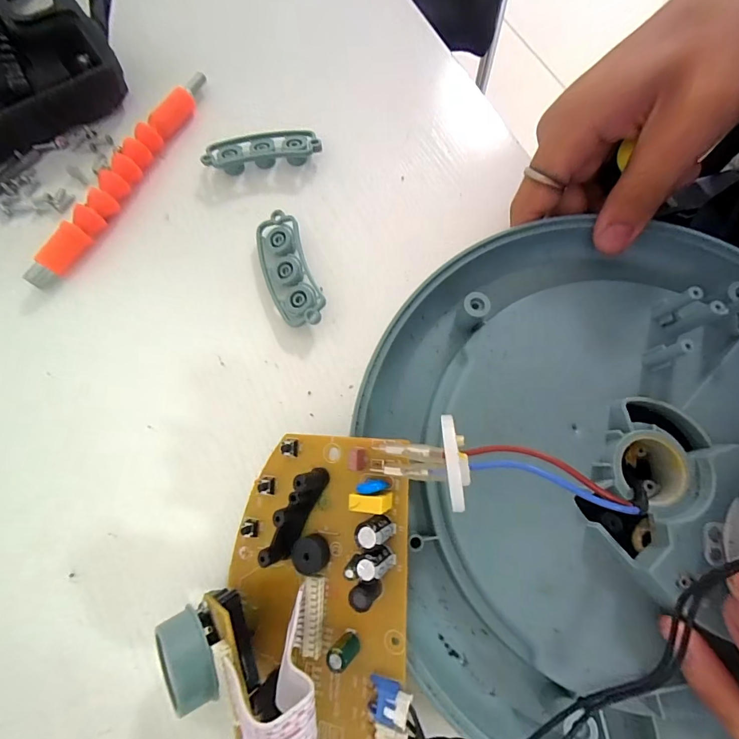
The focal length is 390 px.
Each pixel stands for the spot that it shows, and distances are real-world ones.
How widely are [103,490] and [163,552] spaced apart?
4.3 cm

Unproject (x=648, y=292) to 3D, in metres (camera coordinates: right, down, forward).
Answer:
(0.134, -0.037, 0.189)

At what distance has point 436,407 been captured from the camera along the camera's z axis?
0.181 meters

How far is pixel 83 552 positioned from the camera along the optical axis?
182 mm

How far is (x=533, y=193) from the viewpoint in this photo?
0.192 m

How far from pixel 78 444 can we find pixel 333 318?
0.145 m

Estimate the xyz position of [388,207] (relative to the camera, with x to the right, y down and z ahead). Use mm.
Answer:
(12, -102, 247)

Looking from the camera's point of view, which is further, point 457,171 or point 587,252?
point 457,171

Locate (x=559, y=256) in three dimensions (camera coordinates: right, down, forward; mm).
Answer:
(100, -59, 206)

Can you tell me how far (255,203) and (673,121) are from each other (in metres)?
0.211

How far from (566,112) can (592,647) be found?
0.224m

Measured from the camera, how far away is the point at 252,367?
21.1cm

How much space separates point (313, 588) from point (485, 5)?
97.9cm

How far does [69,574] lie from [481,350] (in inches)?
8.46

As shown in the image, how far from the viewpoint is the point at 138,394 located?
0.204m

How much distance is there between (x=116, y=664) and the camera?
0.172 meters

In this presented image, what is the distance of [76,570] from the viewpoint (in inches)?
7.08

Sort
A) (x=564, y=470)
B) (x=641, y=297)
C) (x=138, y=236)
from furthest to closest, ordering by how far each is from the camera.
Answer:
(x=138, y=236), (x=641, y=297), (x=564, y=470)

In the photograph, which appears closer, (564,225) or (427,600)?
(427,600)

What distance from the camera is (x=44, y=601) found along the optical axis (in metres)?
0.179

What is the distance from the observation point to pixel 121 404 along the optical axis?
203mm

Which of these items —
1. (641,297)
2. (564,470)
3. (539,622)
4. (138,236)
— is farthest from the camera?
(138,236)
